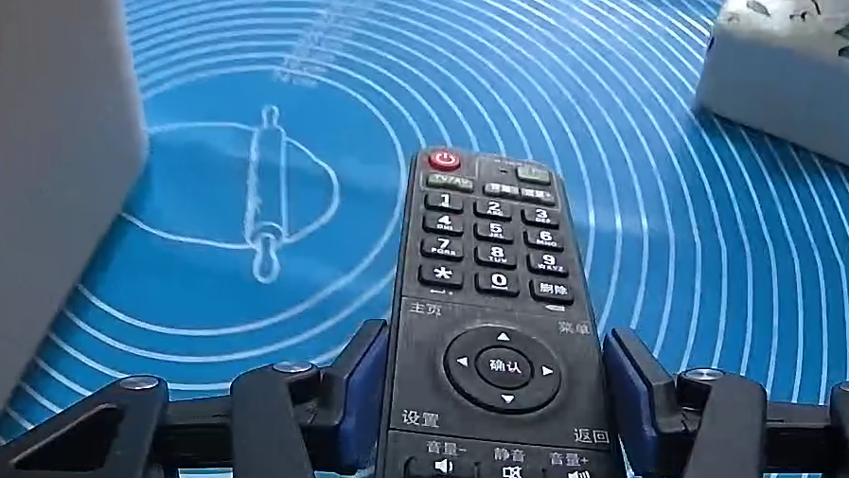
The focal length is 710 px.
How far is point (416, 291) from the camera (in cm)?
13.3
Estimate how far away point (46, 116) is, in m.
0.165
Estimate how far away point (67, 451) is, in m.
0.072
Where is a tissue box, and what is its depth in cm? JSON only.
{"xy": [834, 94], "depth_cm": 26.8}
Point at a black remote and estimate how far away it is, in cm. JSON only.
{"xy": [497, 427], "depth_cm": 11.0}
